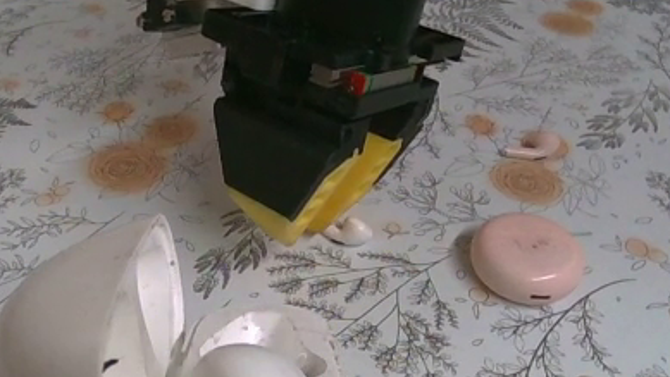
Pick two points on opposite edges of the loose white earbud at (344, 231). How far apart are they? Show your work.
Physical size ≈ 2.2 cm
Endpoints: (324, 231), (371, 231)
Size in pixels = 371 − 324 = 47 px
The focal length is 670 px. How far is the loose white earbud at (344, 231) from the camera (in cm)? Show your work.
Distance from the camera = focal length × physical size / size in pixels = 670 × 2.2 / 47 = 31.4 cm
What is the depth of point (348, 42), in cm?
24.7
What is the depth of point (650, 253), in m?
0.33
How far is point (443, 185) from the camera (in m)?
0.36
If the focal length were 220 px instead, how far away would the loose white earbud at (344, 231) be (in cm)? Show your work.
Distance from the camera = focal length × physical size / size in pixels = 220 × 2.2 / 47 = 10.3 cm
